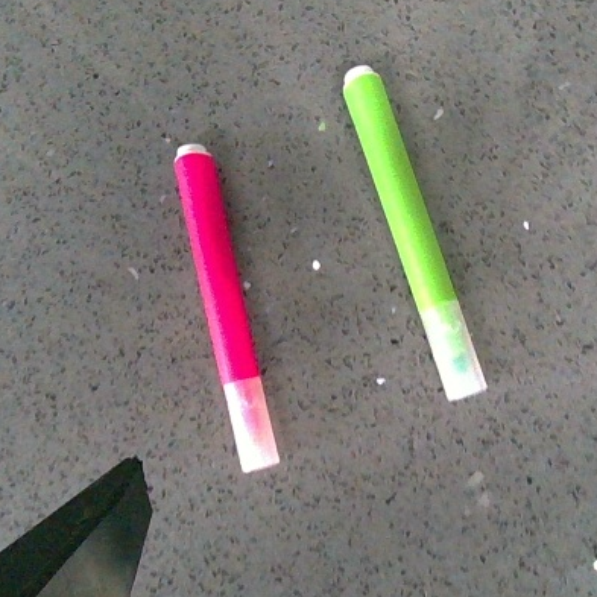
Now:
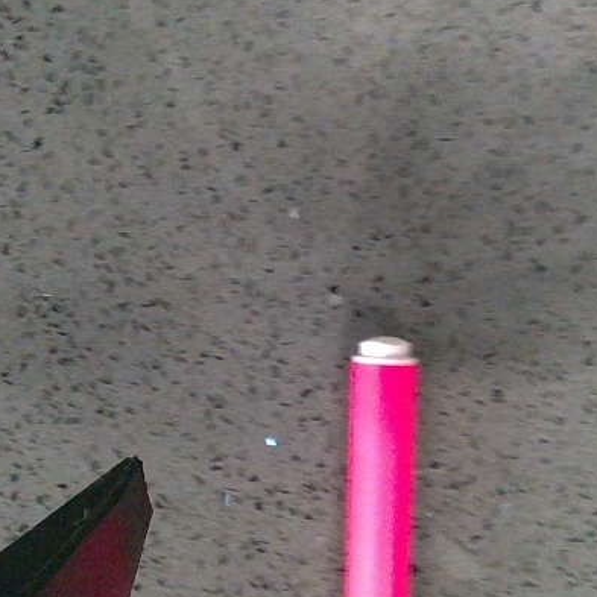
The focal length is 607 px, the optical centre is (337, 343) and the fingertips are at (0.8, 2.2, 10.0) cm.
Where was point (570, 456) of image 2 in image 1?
[325, 188]
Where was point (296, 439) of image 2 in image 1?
[163, 225]
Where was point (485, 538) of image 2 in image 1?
[286, 253]
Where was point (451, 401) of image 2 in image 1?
[245, 177]
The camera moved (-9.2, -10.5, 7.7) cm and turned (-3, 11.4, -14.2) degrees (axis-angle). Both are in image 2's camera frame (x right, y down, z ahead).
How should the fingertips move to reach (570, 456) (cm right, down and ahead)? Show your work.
Match in image 1: (325, 188)
Lens distortion: small
With the camera's turn undone = (325, 188) rotated by (3, -11.4, 14.2) degrees = (246, 137)
Shift in x = 246 − 570 = -324 px
Pixels from centre = 246 − 337 = -91 px
Depth = (focal length × move right − pixels from centre × move ahead) ÷ shift = (607 × (-9.2) − (-91) × 7.7) ÷ (-324) = (-5584.4 − (-700.7)) ÷ (-324) = -4883.7 ÷ (-324) = 15.1 cm
Right of the camera = (x − centre x) × depth ÷ focal length = (570 − 337) × 15.1 ÷ 607 = 5.8 cm
Down from the camera = (y − centre y) × depth ÷ focal length = (456 − 343) × 15.1 ÷ 607 = 2.8 cm
From the fingertips = (right, down, depth) − fingertips = (5.8, 2.8, 15.1) − (0.8, 2.2, 10.0) = (5.0, 0.6, 5.1) cm
Between the fingers? no
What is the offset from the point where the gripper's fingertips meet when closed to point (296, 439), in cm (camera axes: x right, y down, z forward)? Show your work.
Match in image 1: (163, 225)
Lens distortion: small
With the camera's turn undone = (163, 225) rotated by (3, -11.4, 14.2) degrees = (63, 123)
Shift in y = 123 − 439 = -316 px
Pixels from centre = 123 − 343 = -220 px
Depth = (focal length × move down − pixels from centre × move ahead) ÷ shift = (607 × (-10.5) − (-220) × 7.7) ÷ (-316) = (-6373.5 − (-1694)) ÷ (-316) = -4679.5 ÷ (-316) = 14.8 cm
Right of the camera = (x − centre x) × depth ÷ focal length = (296 − 337) × 14.8 ÷ 607 = -1.0 cm
Down from the camera = (y − centre y) × depth ÷ focal length = (439 − 343) × 14.8 ÷ 607 = 2.3 cm
From the fingertips = (right, down, depth) − fingertips = (-1.0, 2.3, 14.8) − (0.8, 2.2, 10.0) = (-1.8, 0.1, 4.8) cm
Between the fingers? no
